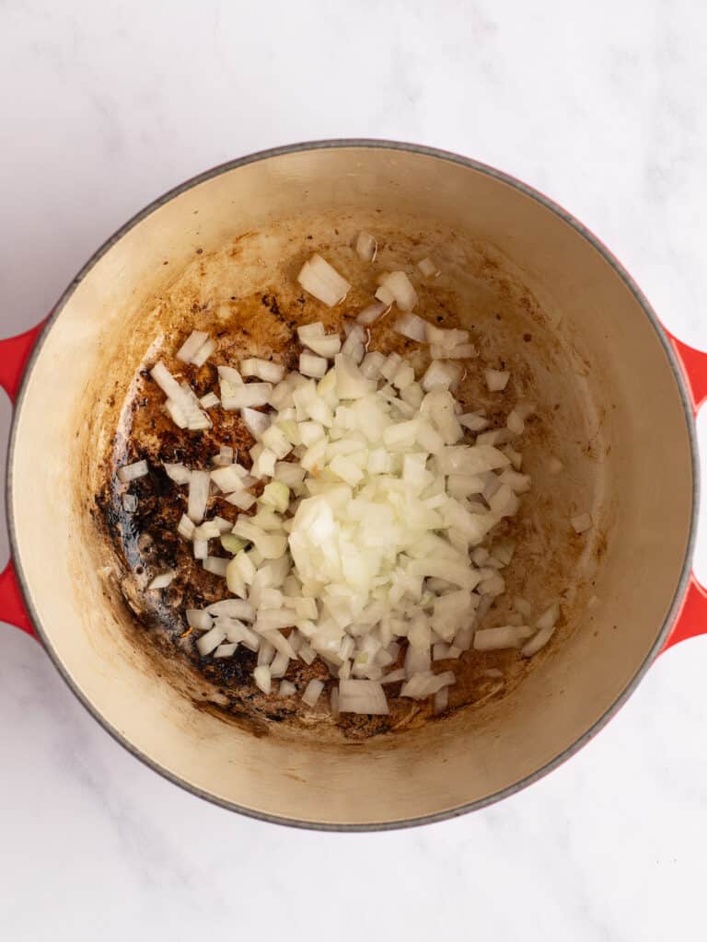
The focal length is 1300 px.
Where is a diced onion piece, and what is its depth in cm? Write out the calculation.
Position in the image: (198, 495)
Edges: (195, 522), (201, 471)
Size in pixels = sqrt((201 - 195)^2 + (522 - 471)^2) = 51 px
True size: about 2.1 cm
Distance from the camera = focal length * true size / size in pixels = 1300 * 2.1 / 51 = 53.5 cm
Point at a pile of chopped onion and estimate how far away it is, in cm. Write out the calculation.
Position in the image: (356, 508)
Edges: (318, 256), (383, 711)
Size in pixels = sqrt((383 - 318)^2 + (711 - 256)^2) = 460 px
True size: about 18.0 cm
Distance from the camera = focal length * true size / size in pixels = 1300 * 18.0 / 460 = 50.9 cm
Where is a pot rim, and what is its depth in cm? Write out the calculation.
Position in the image: (637, 298)
Edges: (330, 830), (397, 143)
Size in pixels = sqrt((397 - 330)^2 + (830 - 143)^2) = 690 px
True size: about 23.4 cm
Distance from the camera = focal length * true size / size in pixels = 1300 * 23.4 / 690 = 44.1 cm
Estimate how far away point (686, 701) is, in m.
0.517
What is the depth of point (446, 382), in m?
0.516
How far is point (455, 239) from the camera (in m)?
0.500
